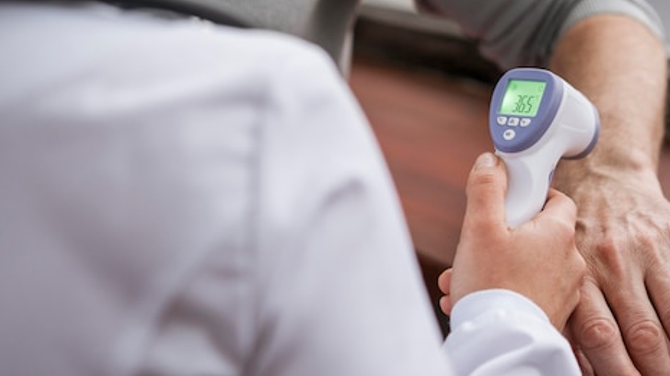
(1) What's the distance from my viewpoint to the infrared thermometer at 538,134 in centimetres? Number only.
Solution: 86.4
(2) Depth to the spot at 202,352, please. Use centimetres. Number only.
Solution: 61.8
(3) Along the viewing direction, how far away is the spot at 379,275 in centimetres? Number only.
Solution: 63.6
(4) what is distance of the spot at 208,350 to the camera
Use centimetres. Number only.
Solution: 61.9
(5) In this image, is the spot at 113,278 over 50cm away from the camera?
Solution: yep
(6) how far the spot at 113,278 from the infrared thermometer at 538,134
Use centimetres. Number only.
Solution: 33.7
